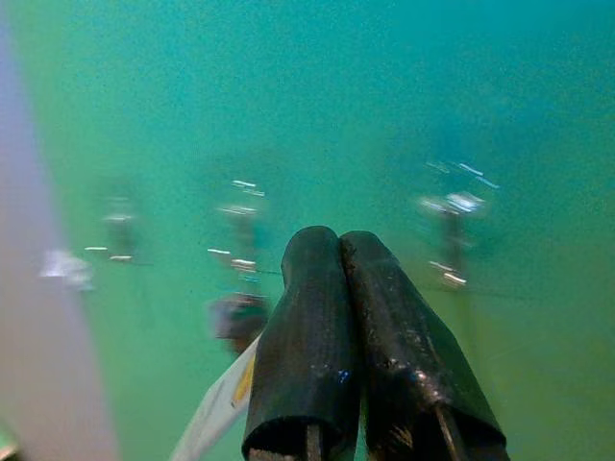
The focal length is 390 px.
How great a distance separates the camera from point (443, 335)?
0.064 m

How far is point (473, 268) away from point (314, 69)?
0.086 meters

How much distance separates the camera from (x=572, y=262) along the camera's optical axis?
0.110 metres

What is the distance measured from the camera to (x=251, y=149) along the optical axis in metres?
0.159

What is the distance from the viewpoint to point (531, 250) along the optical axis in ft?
0.377

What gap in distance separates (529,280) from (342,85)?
86 millimetres

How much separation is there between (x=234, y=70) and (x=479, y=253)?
4.47 inches

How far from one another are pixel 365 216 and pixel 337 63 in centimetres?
5.3

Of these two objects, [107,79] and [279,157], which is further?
[107,79]

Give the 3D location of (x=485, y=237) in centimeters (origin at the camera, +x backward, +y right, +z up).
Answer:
(-12.0, 5.5, -0.4)

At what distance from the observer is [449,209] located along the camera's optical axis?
0.408ft

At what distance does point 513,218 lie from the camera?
11.5cm

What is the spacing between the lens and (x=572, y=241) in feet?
0.356

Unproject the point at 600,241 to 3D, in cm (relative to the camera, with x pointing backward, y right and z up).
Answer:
(-10.5, 7.9, -0.4)

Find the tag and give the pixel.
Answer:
[223, 404]

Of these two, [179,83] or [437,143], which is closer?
[437,143]

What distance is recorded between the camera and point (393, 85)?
4.86 inches

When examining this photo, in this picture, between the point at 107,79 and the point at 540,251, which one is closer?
the point at 540,251
